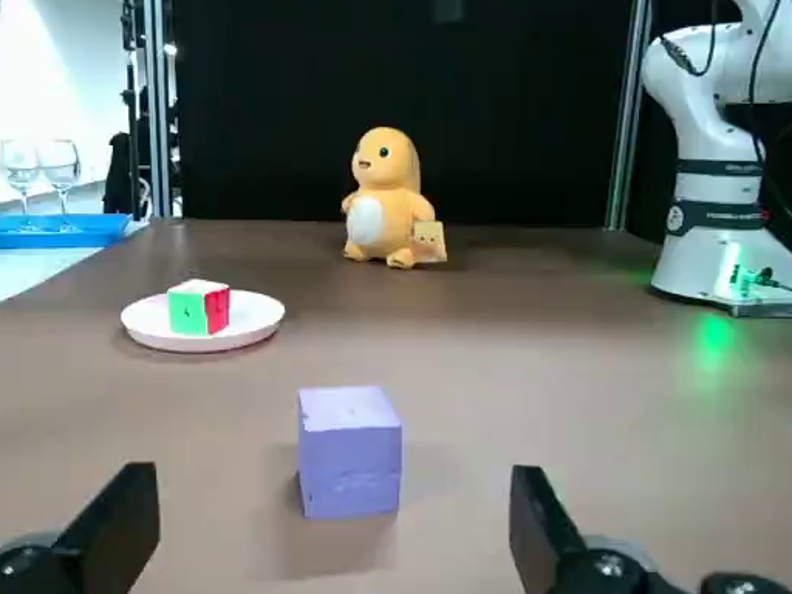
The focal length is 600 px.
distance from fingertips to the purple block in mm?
211
